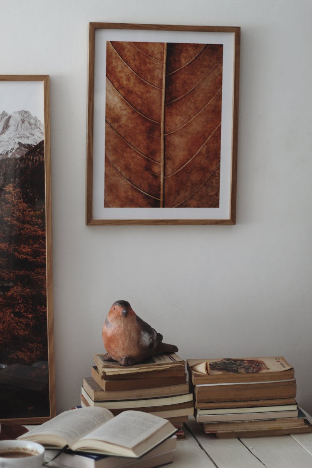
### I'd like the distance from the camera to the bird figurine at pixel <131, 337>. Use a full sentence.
From the viewpoint of this photo, the bird figurine at pixel <131, 337> is 57.2 inches away.

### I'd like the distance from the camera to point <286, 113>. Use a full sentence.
From the viewpoint of this photo, point <286, 113> is 66.1 inches away.

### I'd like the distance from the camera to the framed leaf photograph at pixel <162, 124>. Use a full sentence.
From the viewpoint of this photo, the framed leaf photograph at pixel <162, 124> is 64.2 inches away.

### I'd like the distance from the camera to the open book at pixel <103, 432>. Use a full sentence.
From the viewpoint of this photo, the open book at pixel <103, 432> is 51.5 inches away.

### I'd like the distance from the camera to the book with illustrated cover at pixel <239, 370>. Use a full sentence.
From the viewpoint of this photo, the book with illustrated cover at pixel <239, 370> is 59.0 inches away.

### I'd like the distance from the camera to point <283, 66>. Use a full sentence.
From the viewpoint of this photo, point <283, 66> is 65.7 inches away.

